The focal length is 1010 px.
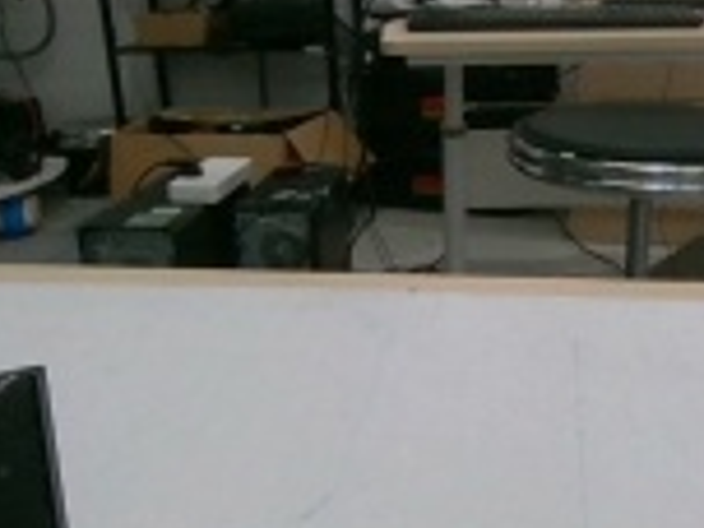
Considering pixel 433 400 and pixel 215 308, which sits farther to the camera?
pixel 215 308

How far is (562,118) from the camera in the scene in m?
1.24

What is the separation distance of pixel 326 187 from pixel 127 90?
1.74m

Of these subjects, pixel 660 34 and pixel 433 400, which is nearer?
pixel 433 400

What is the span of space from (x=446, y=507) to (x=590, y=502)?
4.1 centimetres

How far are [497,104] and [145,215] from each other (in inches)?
50.30

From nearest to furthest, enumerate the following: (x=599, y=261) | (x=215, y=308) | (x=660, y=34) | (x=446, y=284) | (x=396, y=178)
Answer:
(x=215, y=308) < (x=446, y=284) < (x=660, y=34) < (x=599, y=261) < (x=396, y=178)

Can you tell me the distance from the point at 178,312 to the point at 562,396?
0.576 ft

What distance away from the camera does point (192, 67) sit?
3.50m

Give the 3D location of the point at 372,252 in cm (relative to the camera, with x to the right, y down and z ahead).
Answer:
(6.0, -2.6, 267.5)

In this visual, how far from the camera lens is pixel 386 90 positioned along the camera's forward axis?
9.572ft

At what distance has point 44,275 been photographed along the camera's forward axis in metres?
0.56

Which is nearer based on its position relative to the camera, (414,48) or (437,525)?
(437,525)

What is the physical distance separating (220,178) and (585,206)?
4.002ft

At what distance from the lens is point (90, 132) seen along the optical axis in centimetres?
350.4

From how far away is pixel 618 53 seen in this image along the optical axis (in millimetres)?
1454

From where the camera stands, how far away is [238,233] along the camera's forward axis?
1.86 m

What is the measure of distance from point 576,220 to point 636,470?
2.50 metres

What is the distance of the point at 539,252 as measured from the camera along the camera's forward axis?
263.4 centimetres

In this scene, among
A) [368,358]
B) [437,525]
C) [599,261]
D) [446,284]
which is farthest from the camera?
[599,261]

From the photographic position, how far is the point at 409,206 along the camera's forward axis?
305.0cm

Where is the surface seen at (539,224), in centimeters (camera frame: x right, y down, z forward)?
(53.9, -10.9, 287.3)

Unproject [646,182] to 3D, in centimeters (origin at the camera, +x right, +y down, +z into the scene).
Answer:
(31.4, -8.6, 106.6)
